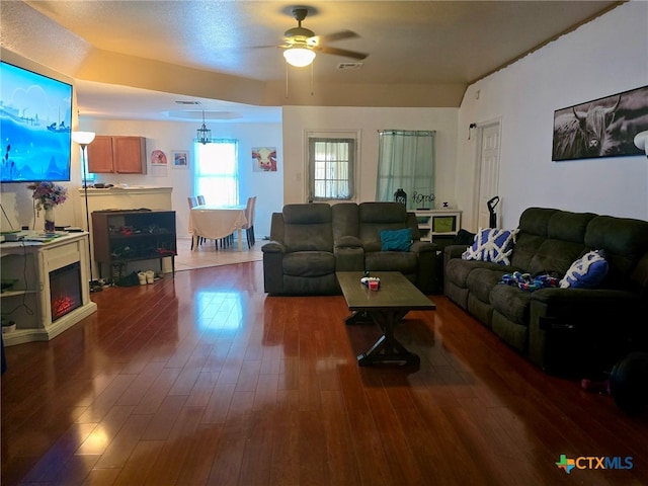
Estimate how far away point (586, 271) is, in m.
3.125
